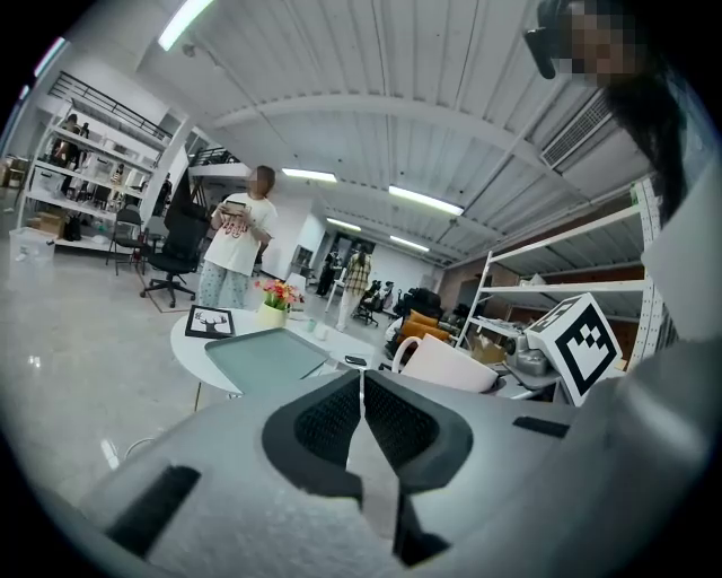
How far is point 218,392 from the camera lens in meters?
0.257

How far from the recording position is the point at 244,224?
1.084m

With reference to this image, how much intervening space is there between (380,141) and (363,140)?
0.853 feet

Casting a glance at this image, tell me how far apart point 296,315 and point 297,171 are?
9.236ft

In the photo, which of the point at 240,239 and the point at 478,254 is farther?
the point at 478,254

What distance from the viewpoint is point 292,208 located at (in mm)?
4821

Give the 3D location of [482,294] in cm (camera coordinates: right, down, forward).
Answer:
(166.0, 8.4, 206.1)

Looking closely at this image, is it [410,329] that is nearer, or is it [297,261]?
[410,329]

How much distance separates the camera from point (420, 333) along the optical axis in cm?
169.8

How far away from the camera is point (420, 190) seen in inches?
109.81

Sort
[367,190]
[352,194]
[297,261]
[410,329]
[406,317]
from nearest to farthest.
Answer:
[410,329]
[406,317]
[367,190]
[352,194]
[297,261]

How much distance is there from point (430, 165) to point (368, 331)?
10.519 ft

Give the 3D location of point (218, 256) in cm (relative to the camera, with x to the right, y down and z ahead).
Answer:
(-105.3, -23.0, 103.4)

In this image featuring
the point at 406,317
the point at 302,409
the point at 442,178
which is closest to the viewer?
the point at 302,409

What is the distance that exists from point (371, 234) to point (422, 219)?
187.4 centimetres

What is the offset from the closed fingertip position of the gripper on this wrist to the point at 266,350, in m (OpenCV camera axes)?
(-0.294, 0.136, 0.352)

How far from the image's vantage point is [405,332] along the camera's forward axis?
67.78 inches

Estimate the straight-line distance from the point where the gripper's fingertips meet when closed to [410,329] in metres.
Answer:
1.727

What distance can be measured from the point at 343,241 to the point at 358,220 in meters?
0.816

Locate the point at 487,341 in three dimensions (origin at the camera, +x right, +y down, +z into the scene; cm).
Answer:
(123.2, 52.2, 140.2)

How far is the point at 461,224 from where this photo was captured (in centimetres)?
319.8

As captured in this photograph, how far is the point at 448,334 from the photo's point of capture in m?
1.692

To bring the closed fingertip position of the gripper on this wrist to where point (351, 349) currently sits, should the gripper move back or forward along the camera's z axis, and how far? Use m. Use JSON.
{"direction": "forward", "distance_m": 1.185}

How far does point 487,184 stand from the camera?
1879mm

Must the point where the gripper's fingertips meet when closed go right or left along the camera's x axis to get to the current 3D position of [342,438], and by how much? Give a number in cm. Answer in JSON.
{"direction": "left", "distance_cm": 1.9}

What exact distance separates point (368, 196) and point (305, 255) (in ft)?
8.777

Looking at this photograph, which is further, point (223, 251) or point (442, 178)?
point (442, 178)
